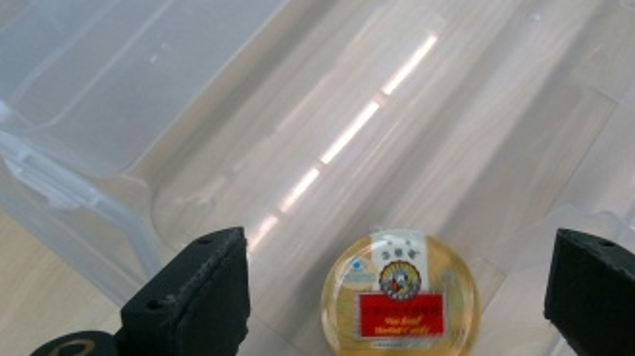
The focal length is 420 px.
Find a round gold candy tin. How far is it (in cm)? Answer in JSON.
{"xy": [399, 291], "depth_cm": 18.3}
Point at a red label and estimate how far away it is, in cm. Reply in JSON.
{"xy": [391, 318], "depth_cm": 18.1}
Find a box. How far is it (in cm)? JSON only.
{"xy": [485, 120], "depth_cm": 23.4}
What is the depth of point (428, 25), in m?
0.25
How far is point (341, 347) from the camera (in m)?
0.18
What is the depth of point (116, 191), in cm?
22.0
